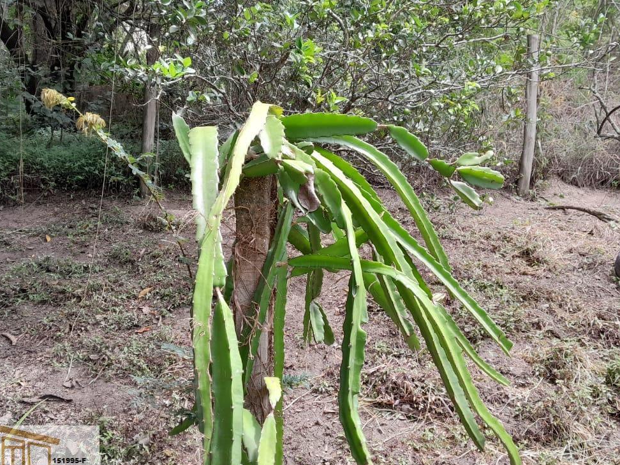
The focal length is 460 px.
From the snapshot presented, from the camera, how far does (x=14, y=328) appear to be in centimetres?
286

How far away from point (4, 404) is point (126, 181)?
11.3ft

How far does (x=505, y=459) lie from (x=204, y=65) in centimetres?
286

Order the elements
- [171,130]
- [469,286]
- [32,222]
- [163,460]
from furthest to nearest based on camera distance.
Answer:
[171,130] > [32,222] > [469,286] > [163,460]

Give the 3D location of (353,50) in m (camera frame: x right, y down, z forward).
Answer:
(0.28, -1.17, 2.94)

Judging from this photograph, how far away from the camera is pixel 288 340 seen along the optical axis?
2905 millimetres

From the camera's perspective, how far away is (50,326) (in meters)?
2.85

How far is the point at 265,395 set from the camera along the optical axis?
1.20 metres

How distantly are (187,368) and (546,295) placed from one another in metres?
2.58

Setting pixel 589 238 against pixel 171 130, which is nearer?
pixel 589 238

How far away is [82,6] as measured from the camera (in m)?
4.50

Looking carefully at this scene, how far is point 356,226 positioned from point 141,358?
1.82 meters

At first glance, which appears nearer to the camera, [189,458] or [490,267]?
[189,458]

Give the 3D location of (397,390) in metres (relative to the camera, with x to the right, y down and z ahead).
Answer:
(0.46, 0.83, 2.44)

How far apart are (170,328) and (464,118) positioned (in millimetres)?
2956

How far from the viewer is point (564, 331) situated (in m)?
3.01

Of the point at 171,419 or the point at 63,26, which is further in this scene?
the point at 63,26

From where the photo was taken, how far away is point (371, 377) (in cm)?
252

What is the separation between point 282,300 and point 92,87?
6400 millimetres

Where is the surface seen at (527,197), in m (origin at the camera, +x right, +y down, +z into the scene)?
(3.12, -0.51, 6.58)

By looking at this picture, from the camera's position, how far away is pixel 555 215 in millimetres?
5730

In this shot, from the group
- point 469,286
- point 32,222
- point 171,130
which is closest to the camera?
point 469,286

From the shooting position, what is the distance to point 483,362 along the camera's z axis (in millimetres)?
1197
